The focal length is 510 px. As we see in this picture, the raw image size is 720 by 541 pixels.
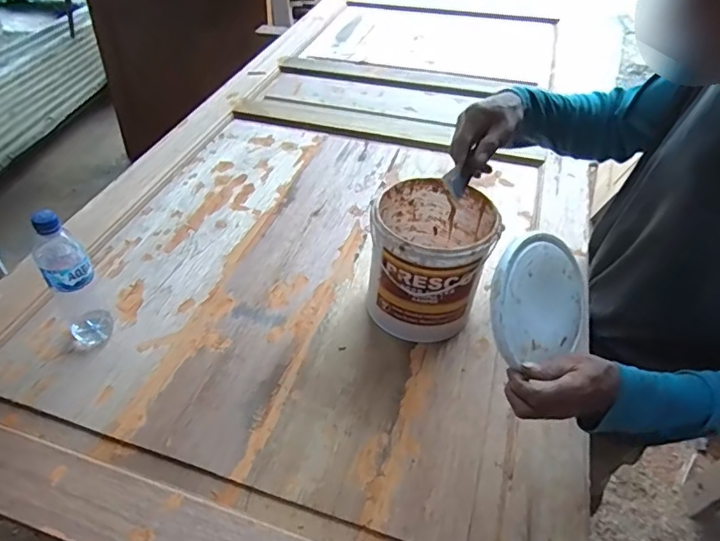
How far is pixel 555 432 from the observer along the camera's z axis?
711mm

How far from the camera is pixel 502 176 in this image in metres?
1.210

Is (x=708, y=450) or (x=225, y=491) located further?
(x=708, y=450)

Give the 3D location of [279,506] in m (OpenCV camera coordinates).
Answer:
(-0.104, 0.301, 0.619)

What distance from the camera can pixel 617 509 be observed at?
58.90 inches

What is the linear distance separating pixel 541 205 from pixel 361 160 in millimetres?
417

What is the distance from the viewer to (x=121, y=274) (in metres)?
0.892

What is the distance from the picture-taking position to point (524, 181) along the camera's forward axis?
3.936 ft

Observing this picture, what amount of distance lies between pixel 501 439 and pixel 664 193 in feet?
1.272

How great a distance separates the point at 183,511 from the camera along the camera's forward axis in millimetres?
585

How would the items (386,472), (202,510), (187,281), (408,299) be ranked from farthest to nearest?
(187,281) → (408,299) → (386,472) → (202,510)

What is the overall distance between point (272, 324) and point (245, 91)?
91.7 cm

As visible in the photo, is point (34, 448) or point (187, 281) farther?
point (187, 281)

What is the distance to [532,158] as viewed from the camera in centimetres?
127.5

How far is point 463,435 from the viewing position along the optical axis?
2.309ft

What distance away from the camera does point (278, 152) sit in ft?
4.108

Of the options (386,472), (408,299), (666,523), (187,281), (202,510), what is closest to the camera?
(202,510)

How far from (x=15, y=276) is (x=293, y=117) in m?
0.805

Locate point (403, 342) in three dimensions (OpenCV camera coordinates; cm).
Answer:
(6.9, 11.9, 83.1)

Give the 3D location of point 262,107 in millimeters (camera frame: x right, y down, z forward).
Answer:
(-277, -447, 1432)

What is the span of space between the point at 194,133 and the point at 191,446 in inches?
34.57

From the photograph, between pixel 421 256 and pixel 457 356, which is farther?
pixel 457 356

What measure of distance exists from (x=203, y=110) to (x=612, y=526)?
1.627 metres
